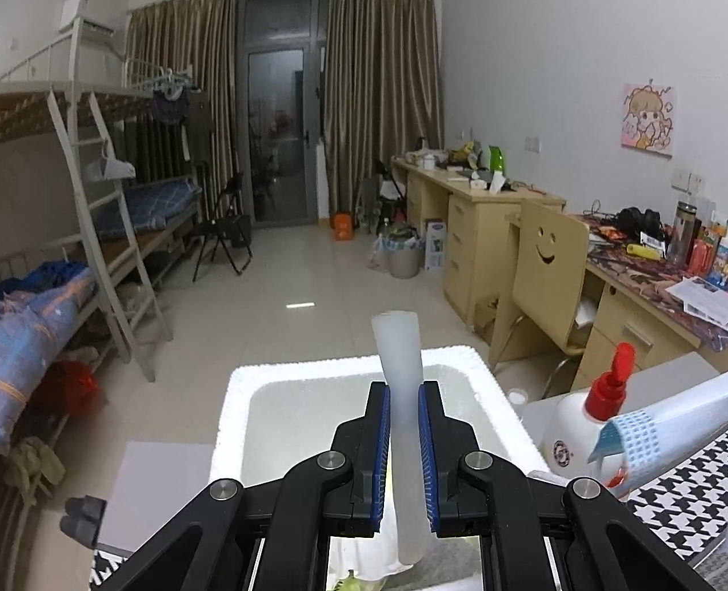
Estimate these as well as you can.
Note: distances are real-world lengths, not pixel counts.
The segment joining the spot at pixel (312,153) and the spot at pixel (672,234) has a length of 3.3 m.
The distance separating the spot at pixel (341,95) and the spot at pixel (158,70) is roughly 1.9 m.
The estimated depth of the spot at pixel (158,70) from the camera is 2.4 m.
The spot at pixel (312,153) lies at roughly 3.4 m from the camera.
The distance from the spot at pixel (111,235) to the spot at pixel (672,251) is 3.3 m.
Weighing the spot at pixel (341,95) against the spot at pixel (642,101) for camera distance, the nearer is the spot at pixel (642,101).
